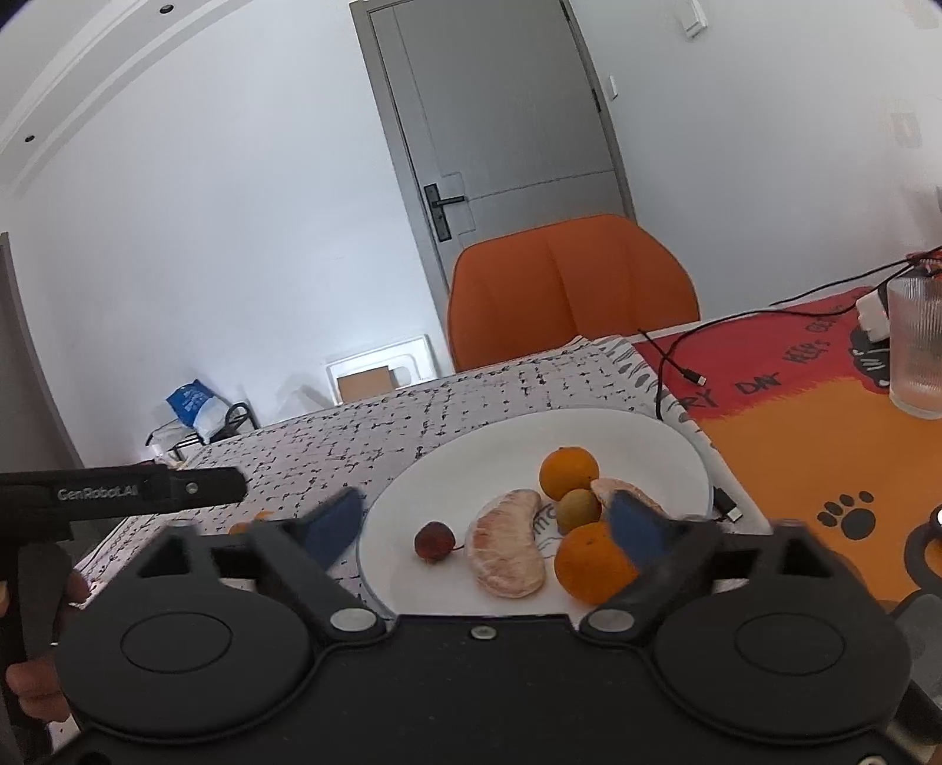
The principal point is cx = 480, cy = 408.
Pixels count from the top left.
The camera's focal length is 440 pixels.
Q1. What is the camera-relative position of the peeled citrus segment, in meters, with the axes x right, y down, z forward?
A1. (0.014, 0.090, 0.229)

